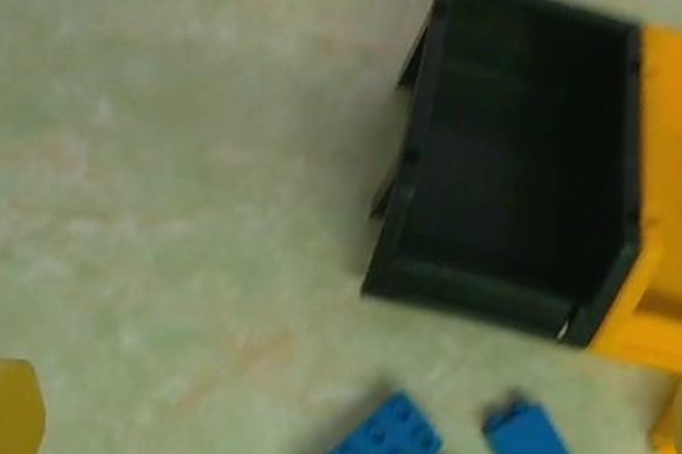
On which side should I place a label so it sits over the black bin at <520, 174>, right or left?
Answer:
right
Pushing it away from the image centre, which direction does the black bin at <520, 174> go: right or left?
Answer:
right
